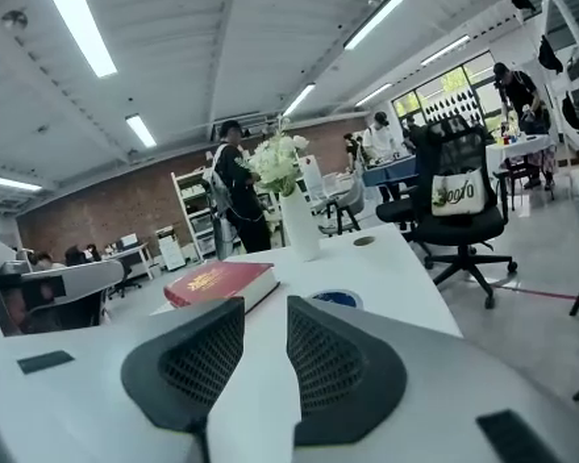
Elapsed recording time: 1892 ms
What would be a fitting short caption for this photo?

Gripper over a workshop table

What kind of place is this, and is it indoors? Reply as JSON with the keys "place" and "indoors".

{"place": "open workspace", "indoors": true}

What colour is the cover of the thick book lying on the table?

The book's cover is red.

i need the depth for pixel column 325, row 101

The estimated depth of pixel column 325, row 101 from the camera is 14.4 ft.

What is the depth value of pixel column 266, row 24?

In camera coordinates, pixel column 266, row 24 has a depth of 5.2 ft.

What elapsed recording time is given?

1892 ms

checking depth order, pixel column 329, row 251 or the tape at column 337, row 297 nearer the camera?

In the depth comparison of pixel column 329, row 251 and the tape at column 337, row 297, the closer one is the tape at column 337, row 297.

